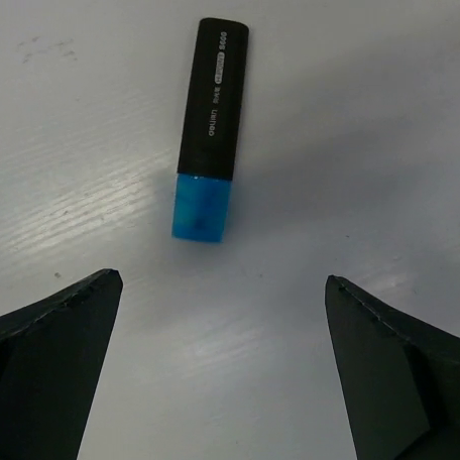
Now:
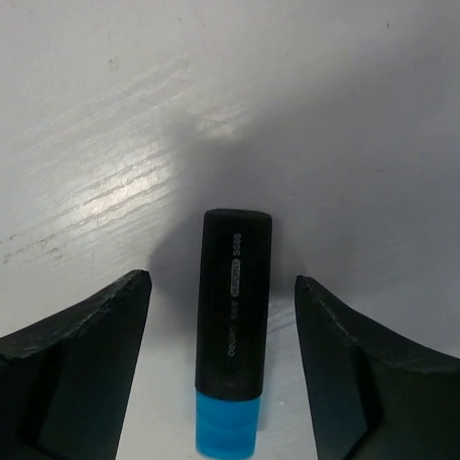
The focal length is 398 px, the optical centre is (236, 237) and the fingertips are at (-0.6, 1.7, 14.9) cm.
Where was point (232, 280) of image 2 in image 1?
[216, 69]
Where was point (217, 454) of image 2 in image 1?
[189, 234]
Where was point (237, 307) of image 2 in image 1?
[219, 93]
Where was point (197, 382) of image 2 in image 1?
[179, 165]
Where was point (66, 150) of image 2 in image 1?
out of view
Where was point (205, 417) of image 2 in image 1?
[182, 198]
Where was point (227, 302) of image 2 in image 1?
[212, 88]
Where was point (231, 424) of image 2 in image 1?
[204, 203]
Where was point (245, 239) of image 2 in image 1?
[230, 38]
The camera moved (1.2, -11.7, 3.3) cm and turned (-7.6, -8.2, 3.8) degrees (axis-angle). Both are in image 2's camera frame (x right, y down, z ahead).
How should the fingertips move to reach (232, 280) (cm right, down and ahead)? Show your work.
In image 1: (216, 69)
Lens distortion: small
Corrected for the turn = (216, 69) rotated by (7.6, 8.2, -3.8) degrees = (260, 2)
Disparity in y = 2 - 280 = -278 px
Pixels from centre = 2 - 237 = -235 px
Depth = (focal length * move down - pixels from centre * move ahead) / disparity = (398 * (-11.7) - (-235) * 3.3) / (-278) = (-4656.6 - (-775.5)) / (-278) = -3881.1 / (-278) = 14.0 cm
Right of the camera = (x - centre x) * depth / focal length = (232 - 236) * 14.0 / 398 = -0.1 cm
Down from the camera = (y - centre y) * depth / focal length = (280 - 237) * 14.0 / 398 = 1.5 cm
From the fingertips = (right, down, depth) - fingertips = (-0.1, 1.5, 14.0) - (-0.6, 1.7, 14.9) = (0.5, -0.2, -0.9) cm
Would closing now pinch that exact spot? yes
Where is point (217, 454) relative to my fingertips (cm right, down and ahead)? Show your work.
In image 1: (189, 234)
Lens distortion: small
Corrected for the turn = (189, 234) rotated by (7.6, 8.2, -3.8) degrees = (244, 182)
Disparity in y = 182 - 454 = -272 px
Pixels from centre = 182 - 237 = -55 px
Depth = (focal length * move down - pixels from centre * move ahead) / disparity = (398 * (-11.7) - (-55) * 3.3) / (-272) = (-4656.6 - (-181.5)) / (-272) = -4475.1 / (-272) = 16.5 cm
Right of the camera = (x - centre x) * depth / focal length = (217 - 236) * 16.5 / 398 = -0.8 cm
Down from the camera = (y - centre y) * depth / focal length = (454 - 237) * 16.5 / 398 = 9.0 cm
From the fingertips = (right, down, depth) - fingertips = (-0.8, 9.0, 16.5) - (-0.6, 1.7, 14.9) = (-0.2, 7.3, 1.6) cm
Would closing now pinch that exact spot? no
